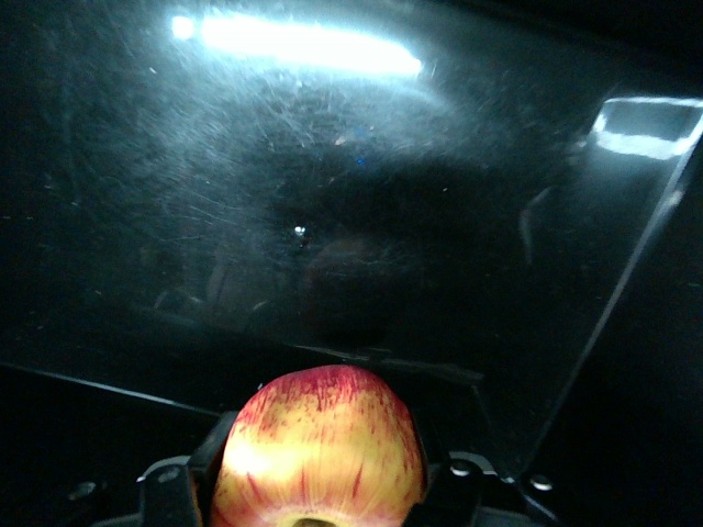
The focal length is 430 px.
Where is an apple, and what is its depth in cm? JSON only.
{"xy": [319, 440], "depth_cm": 12.1}
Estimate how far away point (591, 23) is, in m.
0.156
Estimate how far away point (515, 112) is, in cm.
17.8
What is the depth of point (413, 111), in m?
0.178
